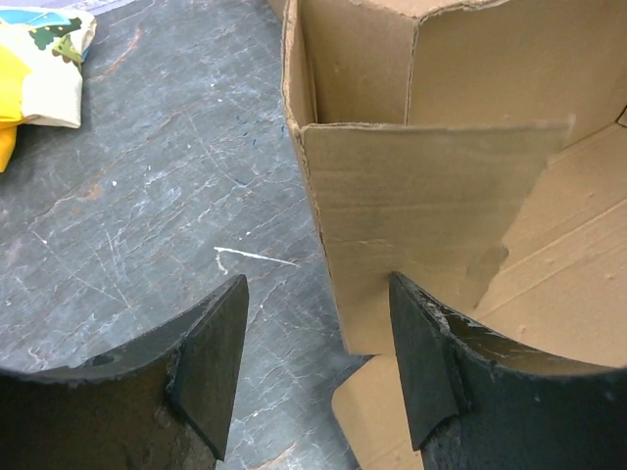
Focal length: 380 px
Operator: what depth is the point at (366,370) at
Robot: The distance between the lens and the point at (366,370) is 9.3 in.
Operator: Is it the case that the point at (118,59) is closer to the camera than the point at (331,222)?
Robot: No
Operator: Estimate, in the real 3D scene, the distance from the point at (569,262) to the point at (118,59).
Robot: The vector from the point at (569,262) to the point at (118,59) has a length of 18.4 in.
